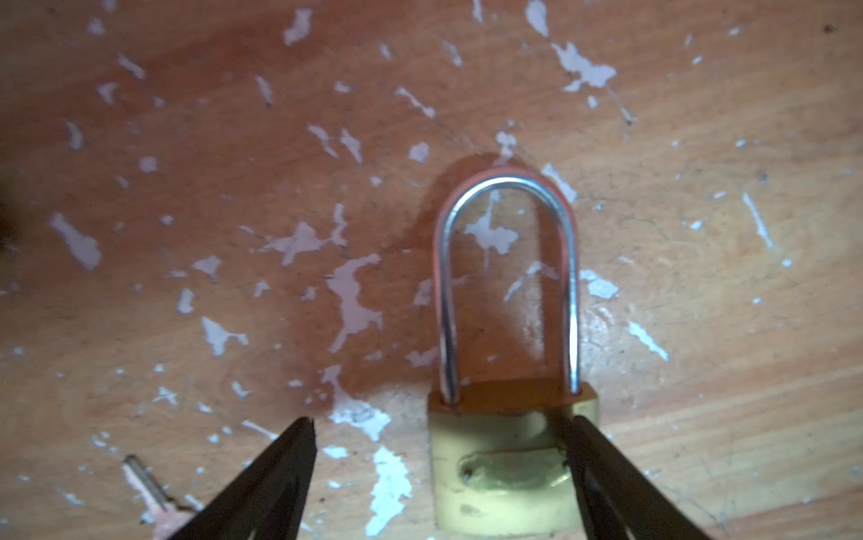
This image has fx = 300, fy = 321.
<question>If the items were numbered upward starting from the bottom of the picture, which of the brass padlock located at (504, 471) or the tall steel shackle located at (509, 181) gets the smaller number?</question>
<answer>The brass padlock</answer>
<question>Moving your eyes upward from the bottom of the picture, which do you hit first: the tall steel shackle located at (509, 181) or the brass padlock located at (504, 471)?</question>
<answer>The brass padlock</answer>
